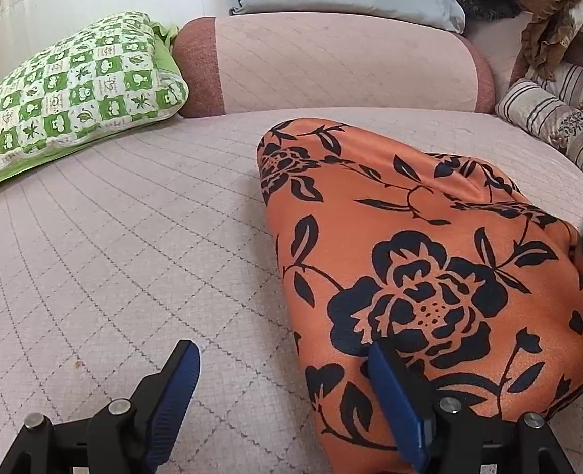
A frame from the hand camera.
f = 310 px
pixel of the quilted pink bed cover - (80,270)
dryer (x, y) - dryer not found
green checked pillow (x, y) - (65,93)
